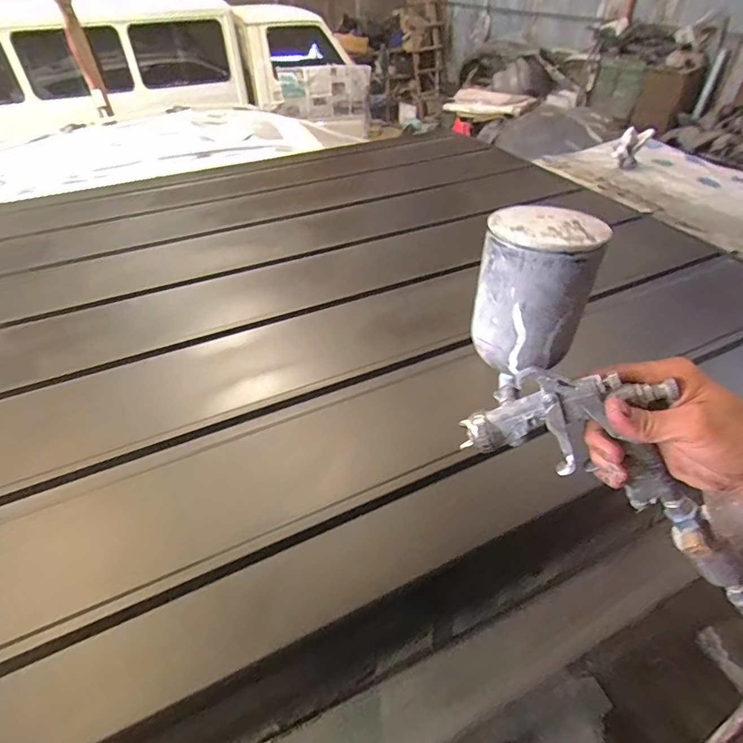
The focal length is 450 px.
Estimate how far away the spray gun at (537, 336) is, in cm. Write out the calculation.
Edges: (497, 210), (711, 543)
True size ~ 30.1 cm
Apparent size = sqrt((711 - 497)**2 + (543 - 210)**2) = 396 px
Depth = focal length * true size / apparent size = 450 * 30.1 / 396 = 34.2 cm
